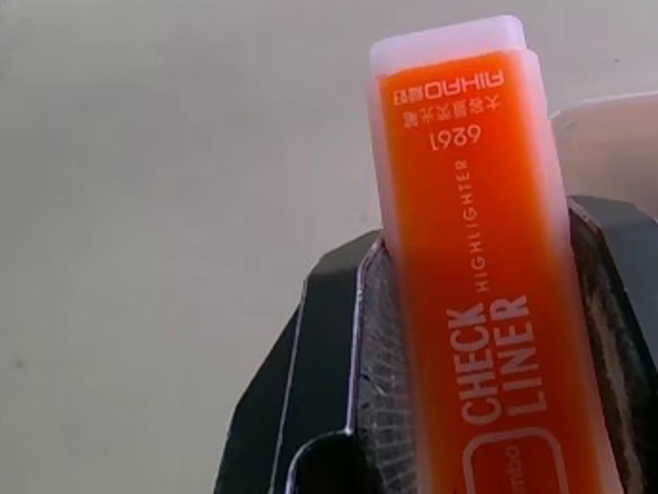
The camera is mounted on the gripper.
Question: What is the distance between the point at (x=248, y=483) and the point at (x=391, y=300), measured point to point, in cm? Number only.
Answer: 3.5

Question: Does the point at (x=248, y=483) lie farther from the camera than the point at (x=391, y=300)? (Y/N)
Answer: N

Question: What's the length of the vector from the point at (x=519, y=29) to the point at (x=283, y=414), in cm? Number only.
Answer: 6.2

Question: Work out whether the point at (x=519, y=29) or the point at (x=283, y=414) is the more distant one.
Answer: point at (x=519, y=29)

Question: Tell me the distance from the viewpoint to the point at (x=382, y=126). Use cm. Number only.
Answer: 10.0

